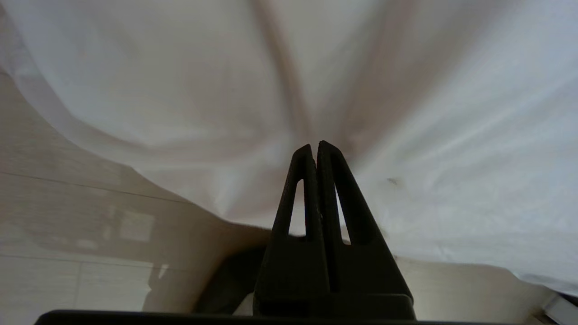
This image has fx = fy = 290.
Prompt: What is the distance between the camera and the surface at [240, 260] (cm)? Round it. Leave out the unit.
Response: 72

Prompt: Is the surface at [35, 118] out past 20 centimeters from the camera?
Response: yes

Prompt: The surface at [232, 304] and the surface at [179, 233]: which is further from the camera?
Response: surface at [179, 233]

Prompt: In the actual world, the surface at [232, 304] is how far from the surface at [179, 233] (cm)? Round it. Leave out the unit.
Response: 24

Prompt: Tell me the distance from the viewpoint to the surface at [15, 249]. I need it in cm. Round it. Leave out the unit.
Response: 63

